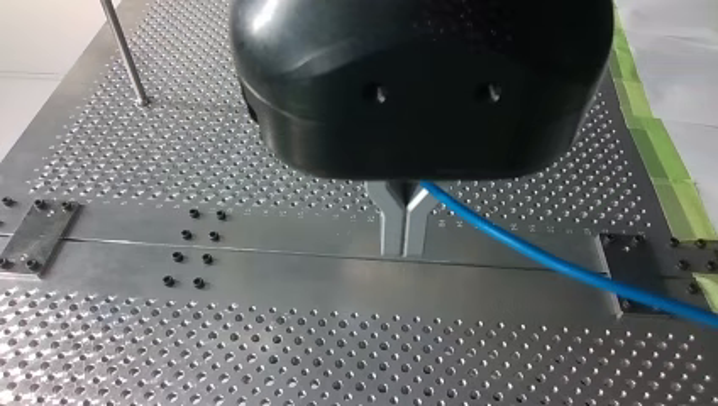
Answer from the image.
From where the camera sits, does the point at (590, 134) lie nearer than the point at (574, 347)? no
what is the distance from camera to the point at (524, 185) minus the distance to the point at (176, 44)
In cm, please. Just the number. -17.9
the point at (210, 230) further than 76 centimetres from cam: no
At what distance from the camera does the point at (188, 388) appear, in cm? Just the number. 45.3
